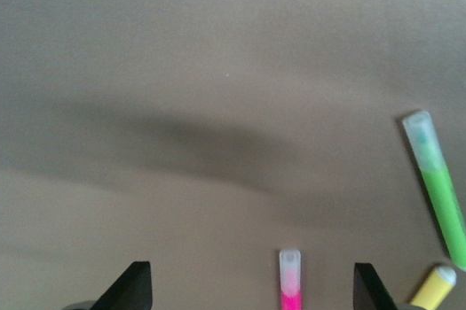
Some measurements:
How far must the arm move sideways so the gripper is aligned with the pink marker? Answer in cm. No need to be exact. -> right by 2
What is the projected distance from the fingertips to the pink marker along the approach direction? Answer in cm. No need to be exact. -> 9
